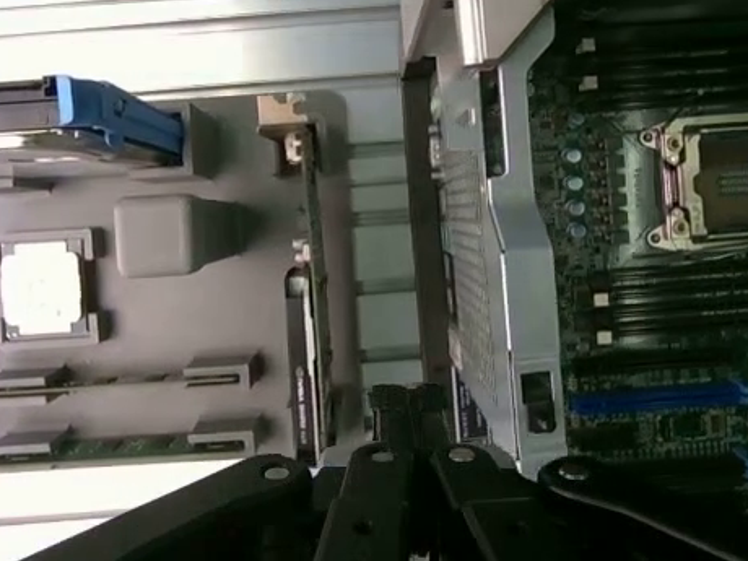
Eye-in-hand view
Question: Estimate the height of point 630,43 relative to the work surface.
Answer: 1.8 cm.

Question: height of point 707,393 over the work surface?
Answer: 1.7 cm.

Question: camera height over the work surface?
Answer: 37.1 cm.

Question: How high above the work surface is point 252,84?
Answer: 0.0 cm.

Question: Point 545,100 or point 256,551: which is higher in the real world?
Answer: Point 256,551.

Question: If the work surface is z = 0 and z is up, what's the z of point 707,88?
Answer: 1.7 cm.

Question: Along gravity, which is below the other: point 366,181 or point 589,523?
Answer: Point 366,181.

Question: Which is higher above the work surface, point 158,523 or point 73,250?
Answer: Point 158,523.

